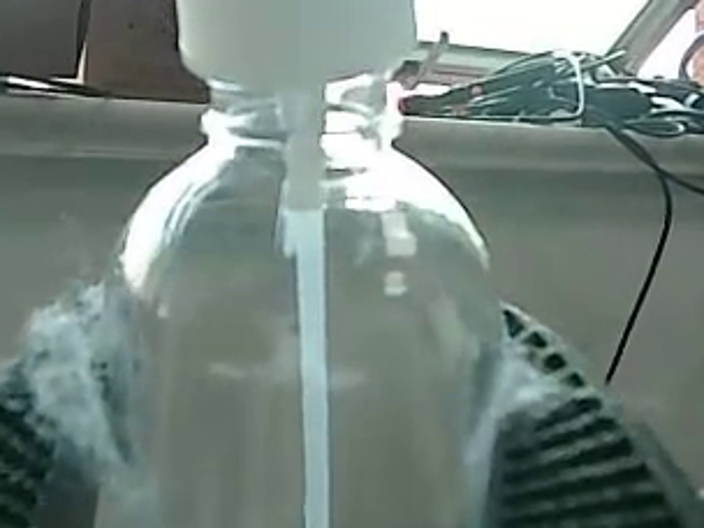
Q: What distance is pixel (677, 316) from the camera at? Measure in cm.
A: Depth: 79.6 cm.
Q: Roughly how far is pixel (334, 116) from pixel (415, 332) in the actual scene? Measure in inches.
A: That's roughly 0.9 in.
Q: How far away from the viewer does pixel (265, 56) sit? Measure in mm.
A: Its depth is about 97 mm.
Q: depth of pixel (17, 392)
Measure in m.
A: Roughly 0.110 m from the viewpoint.
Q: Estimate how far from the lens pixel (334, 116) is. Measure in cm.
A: It's about 10.1 cm away.
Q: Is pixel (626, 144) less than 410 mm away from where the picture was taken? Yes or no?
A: No.
